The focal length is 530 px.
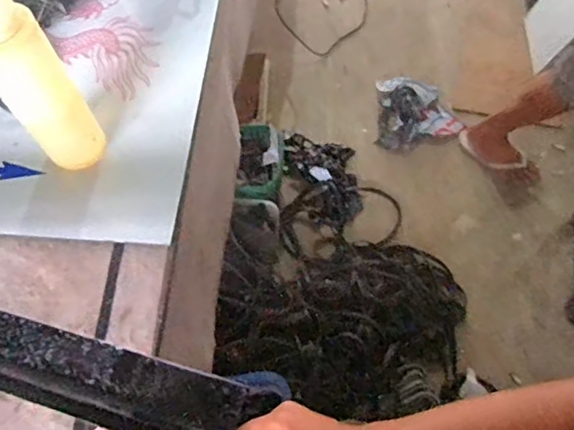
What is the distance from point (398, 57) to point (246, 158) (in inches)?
30.36

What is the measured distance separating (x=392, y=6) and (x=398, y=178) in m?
0.741

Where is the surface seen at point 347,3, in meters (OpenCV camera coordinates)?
(0.234, -0.811, 2.004)

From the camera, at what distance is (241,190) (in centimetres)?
151.7

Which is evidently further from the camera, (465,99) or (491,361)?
(465,99)

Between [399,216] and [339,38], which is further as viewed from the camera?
[339,38]

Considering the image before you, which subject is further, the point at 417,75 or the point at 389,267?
the point at 417,75

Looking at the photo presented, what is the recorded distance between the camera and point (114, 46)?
84.4 cm

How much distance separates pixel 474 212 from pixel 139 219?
47.18 inches

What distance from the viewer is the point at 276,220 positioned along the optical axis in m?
1.548

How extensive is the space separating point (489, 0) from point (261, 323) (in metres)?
1.520

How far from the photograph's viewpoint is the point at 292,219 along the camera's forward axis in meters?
1.565

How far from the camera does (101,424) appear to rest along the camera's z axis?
1.642 ft

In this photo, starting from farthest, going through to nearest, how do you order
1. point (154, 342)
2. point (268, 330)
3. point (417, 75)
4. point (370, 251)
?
point (417, 75) → point (370, 251) → point (268, 330) → point (154, 342)

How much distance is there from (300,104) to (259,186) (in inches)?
16.11

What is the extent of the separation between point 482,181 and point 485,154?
8.6 cm

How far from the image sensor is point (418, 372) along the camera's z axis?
1373 mm

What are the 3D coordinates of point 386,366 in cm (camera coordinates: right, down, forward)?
(25.6, 38.5, 137.0)

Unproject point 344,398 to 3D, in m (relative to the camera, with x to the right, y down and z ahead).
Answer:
(0.145, 0.453, 1.341)

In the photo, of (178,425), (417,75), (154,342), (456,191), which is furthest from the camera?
(417,75)

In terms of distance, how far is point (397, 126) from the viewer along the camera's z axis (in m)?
1.737

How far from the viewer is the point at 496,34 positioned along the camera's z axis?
6.287ft

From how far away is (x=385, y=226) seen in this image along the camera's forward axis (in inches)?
63.80
